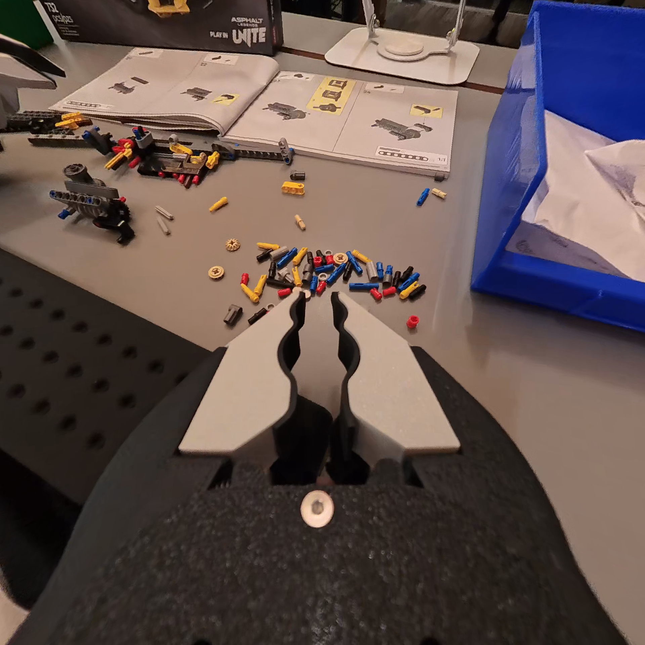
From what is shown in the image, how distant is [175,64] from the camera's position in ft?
1.354

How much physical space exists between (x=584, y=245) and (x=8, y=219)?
47.5 cm

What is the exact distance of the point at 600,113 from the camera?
0.296 meters

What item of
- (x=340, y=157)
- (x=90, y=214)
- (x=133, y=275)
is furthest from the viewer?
(x=340, y=157)

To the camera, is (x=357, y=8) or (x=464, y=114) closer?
(x=464, y=114)

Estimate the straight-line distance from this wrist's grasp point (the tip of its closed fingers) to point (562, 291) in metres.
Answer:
0.152

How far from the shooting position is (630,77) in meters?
0.269

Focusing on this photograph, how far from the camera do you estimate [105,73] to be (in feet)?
1.341

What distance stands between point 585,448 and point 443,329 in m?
0.106

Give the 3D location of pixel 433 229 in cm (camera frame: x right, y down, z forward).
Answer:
(10.5, -8.8, 25.4)

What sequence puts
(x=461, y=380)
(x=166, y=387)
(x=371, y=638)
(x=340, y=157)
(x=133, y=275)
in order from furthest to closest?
1. (x=340, y=157)
2. (x=133, y=275)
3. (x=461, y=380)
4. (x=166, y=387)
5. (x=371, y=638)

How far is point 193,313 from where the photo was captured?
212mm

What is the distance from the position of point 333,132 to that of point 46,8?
21.74 inches

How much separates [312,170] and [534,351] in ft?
0.892

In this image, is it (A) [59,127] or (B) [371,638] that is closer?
(B) [371,638]

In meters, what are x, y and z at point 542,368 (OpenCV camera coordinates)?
(0.153, 0.032, 0.189)

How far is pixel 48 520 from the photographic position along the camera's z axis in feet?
0.503

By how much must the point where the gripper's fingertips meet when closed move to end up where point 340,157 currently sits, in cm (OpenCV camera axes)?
(2.1, -17.0, 15.2)

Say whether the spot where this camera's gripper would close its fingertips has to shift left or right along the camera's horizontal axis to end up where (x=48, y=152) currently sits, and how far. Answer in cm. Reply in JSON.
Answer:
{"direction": "left", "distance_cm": 32.0}

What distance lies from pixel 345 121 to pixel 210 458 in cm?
40.2

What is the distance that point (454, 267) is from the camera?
0.762 feet

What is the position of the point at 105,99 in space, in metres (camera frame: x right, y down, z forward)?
(-0.296, -0.303, 0.368)

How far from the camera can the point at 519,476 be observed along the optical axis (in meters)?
0.058

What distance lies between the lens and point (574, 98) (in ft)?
0.966

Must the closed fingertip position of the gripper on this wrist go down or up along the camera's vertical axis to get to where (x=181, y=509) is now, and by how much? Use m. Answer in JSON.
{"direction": "down", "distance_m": 0.049}

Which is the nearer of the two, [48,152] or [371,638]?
[371,638]

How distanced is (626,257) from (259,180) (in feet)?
1.015
